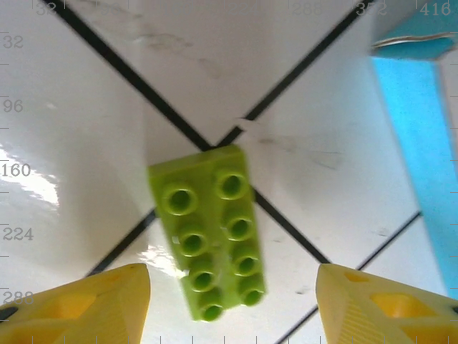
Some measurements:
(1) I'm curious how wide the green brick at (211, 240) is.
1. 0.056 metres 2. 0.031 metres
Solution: 2. 0.031 metres
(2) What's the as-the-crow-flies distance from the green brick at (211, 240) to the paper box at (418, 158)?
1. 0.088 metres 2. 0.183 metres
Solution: 1. 0.088 metres
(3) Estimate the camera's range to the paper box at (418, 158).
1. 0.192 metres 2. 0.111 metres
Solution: 2. 0.111 metres
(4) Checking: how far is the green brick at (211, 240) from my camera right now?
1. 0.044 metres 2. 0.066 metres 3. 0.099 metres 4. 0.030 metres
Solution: 3. 0.099 metres
